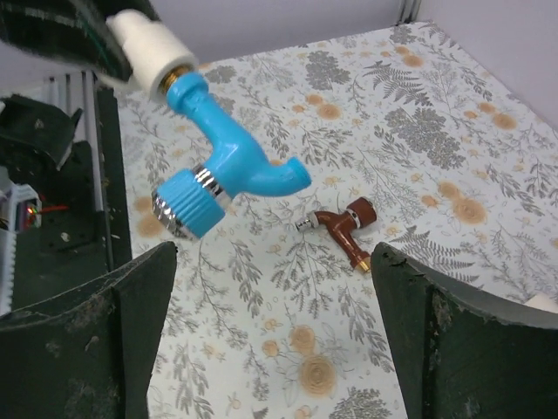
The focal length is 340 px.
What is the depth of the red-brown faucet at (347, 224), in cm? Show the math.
Real span ≈ 7.0 cm
Edges: (336, 241), (365, 198)
Span in the image = √((365 − 336)² + (241 − 198)²) = 52 px
Depth = focal length × real span / span in the image = 340 × 7.0 / 52 = 45.8 cm
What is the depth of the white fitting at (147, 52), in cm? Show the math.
Real span ≈ 4.3 cm
Edges: (130, 89), (161, 24)
Span in the image = √((161 − 130)² + (89 − 24)²) = 72 px
Depth = focal length × real span / span in the image = 340 × 4.3 / 72 = 20.3 cm
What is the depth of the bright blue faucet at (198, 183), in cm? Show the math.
Real span ≈ 7.0 cm
Edges: (164, 223), (244, 130)
Span in the image = √((244 − 164)² + (223 − 130)²) = 123 px
Depth = focal length × real span / span in the image = 340 × 7.0 / 123 = 19.3 cm
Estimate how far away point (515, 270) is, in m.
0.43
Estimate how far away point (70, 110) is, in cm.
61.4
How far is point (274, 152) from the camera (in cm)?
55.1
